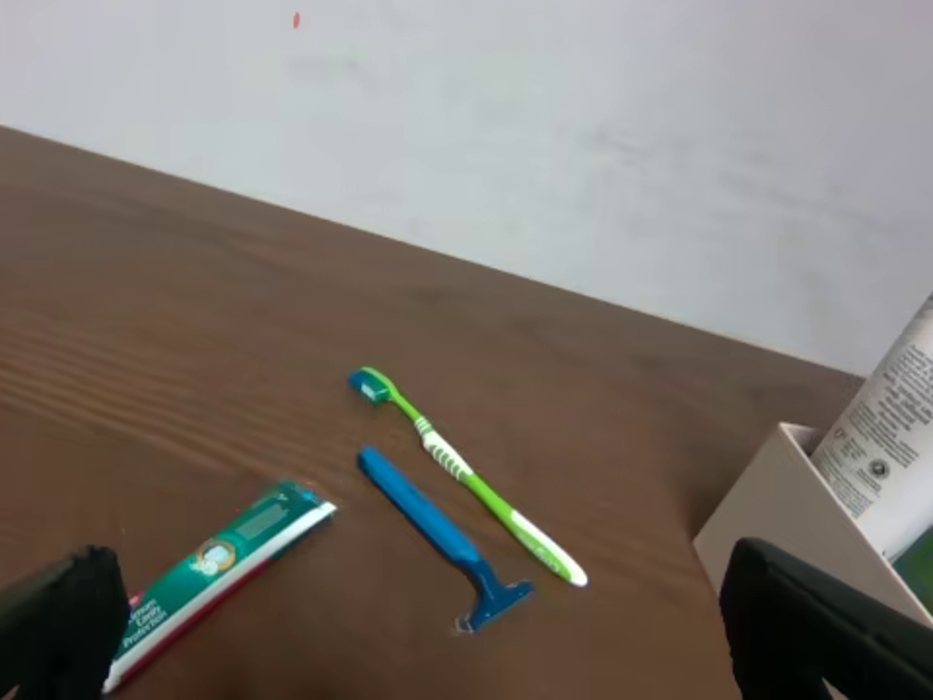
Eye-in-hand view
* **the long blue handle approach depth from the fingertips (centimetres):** 15.8
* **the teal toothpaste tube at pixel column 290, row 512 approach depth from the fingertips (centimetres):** 16.1
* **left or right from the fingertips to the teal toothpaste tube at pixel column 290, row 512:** left
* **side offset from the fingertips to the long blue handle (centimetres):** right by 1.9
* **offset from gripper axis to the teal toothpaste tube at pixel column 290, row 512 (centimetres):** left by 5.5; down by 12.5
